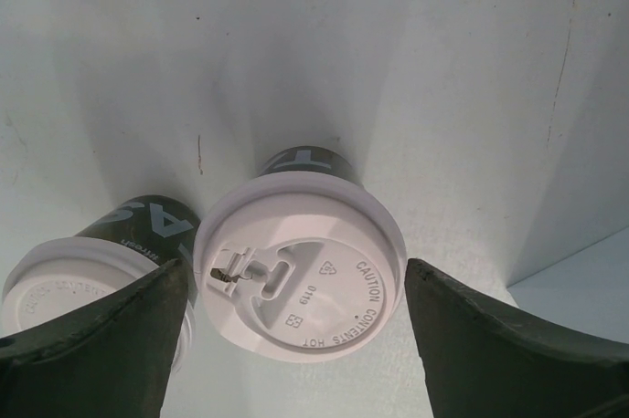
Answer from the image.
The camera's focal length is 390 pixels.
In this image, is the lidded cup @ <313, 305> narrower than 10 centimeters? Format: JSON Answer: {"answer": true}
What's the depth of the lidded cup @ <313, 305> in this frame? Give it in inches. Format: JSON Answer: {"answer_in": 6}
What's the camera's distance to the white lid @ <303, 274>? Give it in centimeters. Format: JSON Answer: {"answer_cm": 16}
